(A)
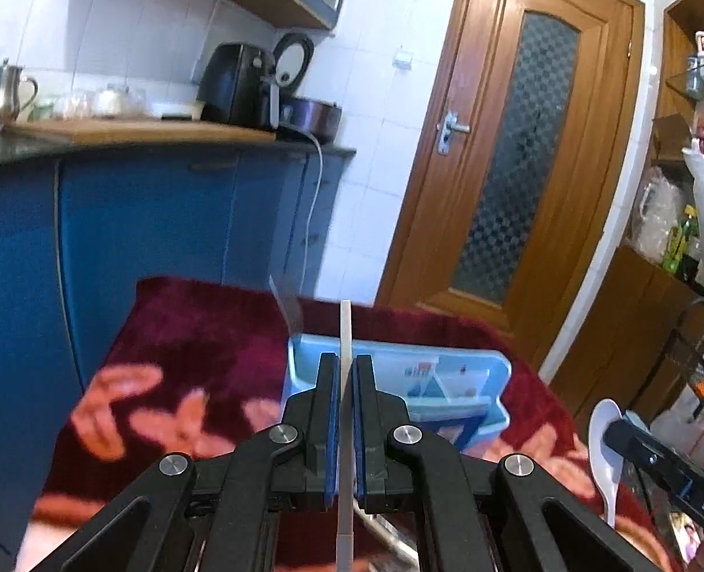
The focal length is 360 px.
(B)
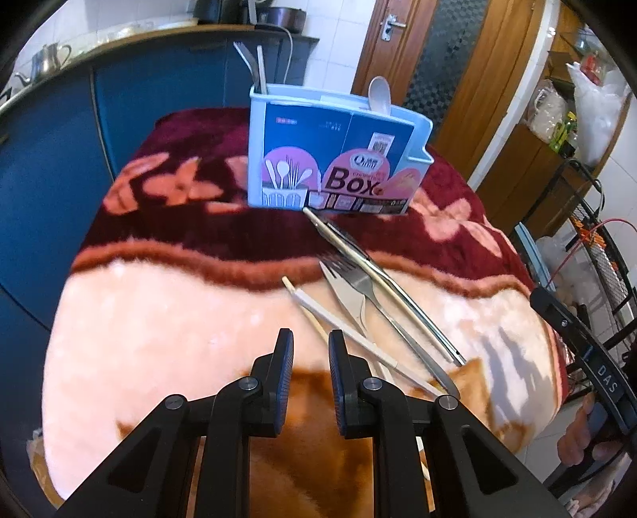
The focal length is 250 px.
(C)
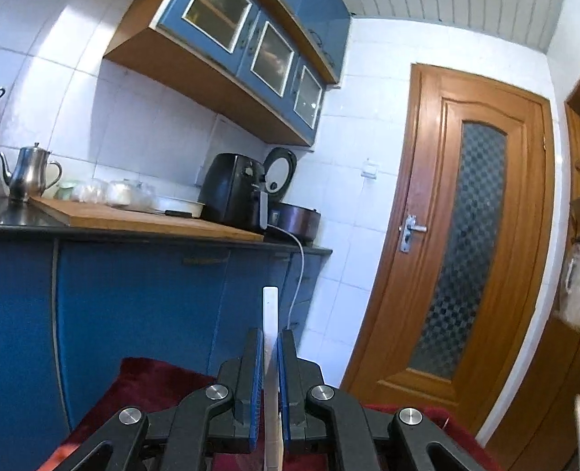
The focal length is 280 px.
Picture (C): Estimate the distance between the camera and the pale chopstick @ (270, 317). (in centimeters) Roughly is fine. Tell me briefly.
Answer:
The pale chopstick @ (270, 317) sits about 12 cm away.
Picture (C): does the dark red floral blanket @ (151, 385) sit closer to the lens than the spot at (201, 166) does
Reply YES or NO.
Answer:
YES
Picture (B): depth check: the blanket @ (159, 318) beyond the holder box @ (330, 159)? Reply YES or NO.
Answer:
NO
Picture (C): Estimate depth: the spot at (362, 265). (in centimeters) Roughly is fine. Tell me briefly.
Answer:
Its depth is about 137 cm.
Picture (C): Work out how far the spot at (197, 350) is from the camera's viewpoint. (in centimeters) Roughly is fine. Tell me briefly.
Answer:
70 cm or so.
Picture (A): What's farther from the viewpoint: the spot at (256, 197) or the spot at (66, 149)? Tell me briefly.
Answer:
It would be the spot at (256, 197).
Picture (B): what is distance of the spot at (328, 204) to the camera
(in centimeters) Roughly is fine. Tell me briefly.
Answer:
Maybe 24 cm.
